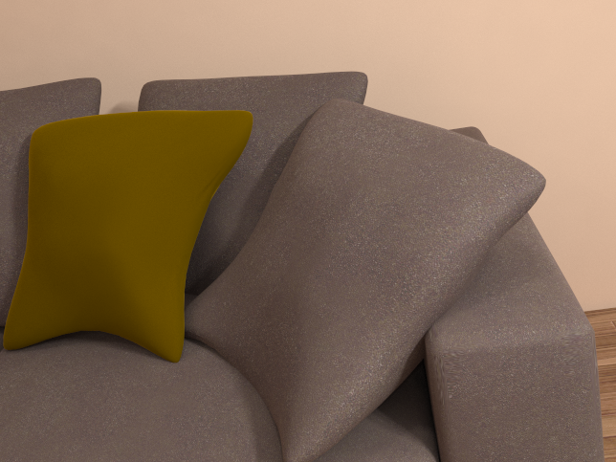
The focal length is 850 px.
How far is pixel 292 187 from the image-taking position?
1695mm

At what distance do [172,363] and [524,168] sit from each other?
2.74 feet

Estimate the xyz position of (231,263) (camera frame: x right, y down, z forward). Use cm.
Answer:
(-17, 7, 185)

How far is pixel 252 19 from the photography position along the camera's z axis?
8.43 feet

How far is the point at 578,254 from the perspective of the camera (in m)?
2.80

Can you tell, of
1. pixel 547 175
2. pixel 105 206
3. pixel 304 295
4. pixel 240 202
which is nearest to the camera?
pixel 304 295

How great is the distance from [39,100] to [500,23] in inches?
53.4

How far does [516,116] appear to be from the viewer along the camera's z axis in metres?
2.64

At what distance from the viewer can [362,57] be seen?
2599 mm

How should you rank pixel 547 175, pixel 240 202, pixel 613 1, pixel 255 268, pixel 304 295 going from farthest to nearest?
pixel 547 175, pixel 613 1, pixel 240 202, pixel 255 268, pixel 304 295

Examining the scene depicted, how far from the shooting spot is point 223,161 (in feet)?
5.92

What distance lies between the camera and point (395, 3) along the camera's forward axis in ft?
8.32

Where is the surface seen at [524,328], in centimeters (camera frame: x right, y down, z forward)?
(34, 15, 132)

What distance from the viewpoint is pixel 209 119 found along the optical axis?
6.00ft

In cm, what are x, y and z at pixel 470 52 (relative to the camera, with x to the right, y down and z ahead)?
(49, -55, 258)

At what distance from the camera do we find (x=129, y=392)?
1705 mm

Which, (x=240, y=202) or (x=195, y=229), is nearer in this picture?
(x=195, y=229)

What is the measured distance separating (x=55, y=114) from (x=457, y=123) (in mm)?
1222

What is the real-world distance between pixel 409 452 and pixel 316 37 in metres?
1.51

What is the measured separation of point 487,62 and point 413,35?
0.79 feet

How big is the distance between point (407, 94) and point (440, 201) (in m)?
1.30

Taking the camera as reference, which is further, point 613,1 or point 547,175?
point 547,175

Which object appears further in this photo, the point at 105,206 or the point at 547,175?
the point at 547,175
